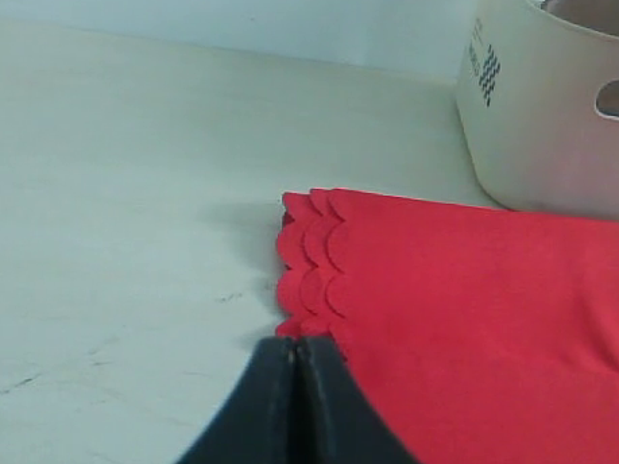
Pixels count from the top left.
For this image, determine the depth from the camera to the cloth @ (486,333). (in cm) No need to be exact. Roughly 37 centimeters.
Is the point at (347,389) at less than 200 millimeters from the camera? Yes.
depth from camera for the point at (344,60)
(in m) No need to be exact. Roughly 0.66 meters.
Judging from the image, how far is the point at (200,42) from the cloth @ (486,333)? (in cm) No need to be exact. Roughly 42 centimeters.
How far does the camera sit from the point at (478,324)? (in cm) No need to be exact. Roughly 37 centimeters.
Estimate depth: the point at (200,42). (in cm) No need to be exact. Roughly 64 centimeters.
